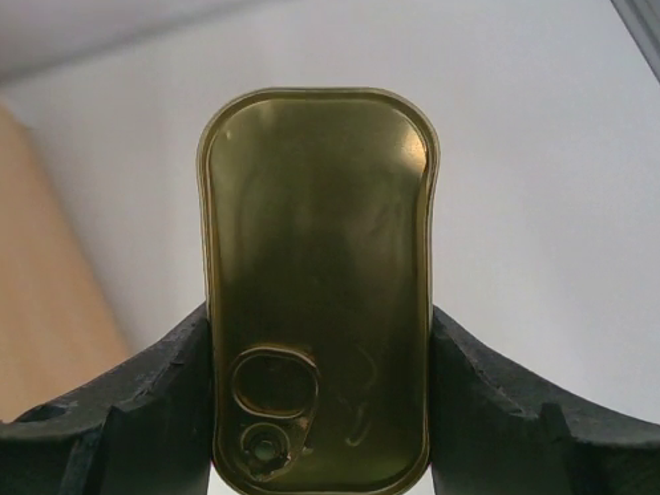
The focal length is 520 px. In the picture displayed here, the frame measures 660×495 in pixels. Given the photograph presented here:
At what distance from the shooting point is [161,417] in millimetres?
82

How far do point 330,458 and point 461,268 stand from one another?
33.1cm

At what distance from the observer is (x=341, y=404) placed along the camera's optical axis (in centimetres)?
11.9

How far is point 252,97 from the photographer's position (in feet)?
0.390

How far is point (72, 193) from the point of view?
0.516m

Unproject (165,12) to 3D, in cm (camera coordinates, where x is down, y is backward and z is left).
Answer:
(-26.2, -57.9, 18.3)

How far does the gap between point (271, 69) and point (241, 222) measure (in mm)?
454

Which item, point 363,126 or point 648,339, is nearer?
point 363,126

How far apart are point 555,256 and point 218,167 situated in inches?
14.55

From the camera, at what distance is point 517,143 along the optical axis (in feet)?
1.521

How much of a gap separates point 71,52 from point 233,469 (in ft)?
1.987

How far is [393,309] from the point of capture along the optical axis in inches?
4.67

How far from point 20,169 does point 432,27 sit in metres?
0.416

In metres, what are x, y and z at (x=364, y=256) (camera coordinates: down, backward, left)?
(0.002, -0.119, -0.008)

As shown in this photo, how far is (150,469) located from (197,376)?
28 mm

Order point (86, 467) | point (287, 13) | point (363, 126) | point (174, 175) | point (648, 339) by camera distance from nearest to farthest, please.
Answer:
point (86, 467) < point (363, 126) < point (648, 339) < point (174, 175) < point (287, 13)

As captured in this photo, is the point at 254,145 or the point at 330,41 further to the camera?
the point at 330,41

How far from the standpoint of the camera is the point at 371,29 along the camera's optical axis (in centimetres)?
53.6

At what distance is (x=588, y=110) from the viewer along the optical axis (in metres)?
0.465

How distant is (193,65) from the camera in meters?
0.554

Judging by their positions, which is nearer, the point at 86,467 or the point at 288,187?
the point at 86,467

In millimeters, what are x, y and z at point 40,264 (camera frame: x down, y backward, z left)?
(13, -386, 217)

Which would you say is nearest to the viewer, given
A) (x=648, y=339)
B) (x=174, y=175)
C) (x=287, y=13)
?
(x=648, y=339)
